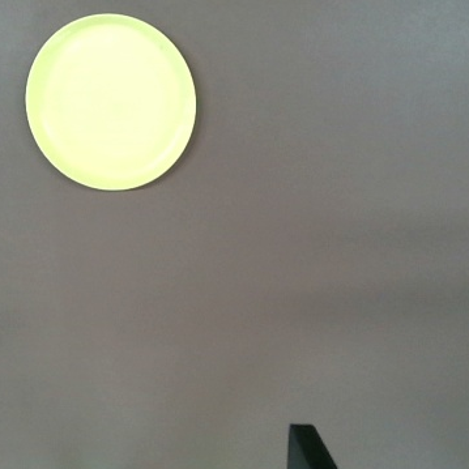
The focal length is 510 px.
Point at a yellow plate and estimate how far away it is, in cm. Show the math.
Location: (110, 97)
Edges: (110, 15), (110, 190)
Size in pixels = 190 − 15 = 175 px
True size ≈ 18.6 cm
Distance = focal length × true size / size in pixels = 510 × 18.6 / 175 = 54.2 cm
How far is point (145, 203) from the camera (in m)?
0.60
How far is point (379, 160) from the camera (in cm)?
57.8
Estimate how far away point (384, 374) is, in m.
0.66
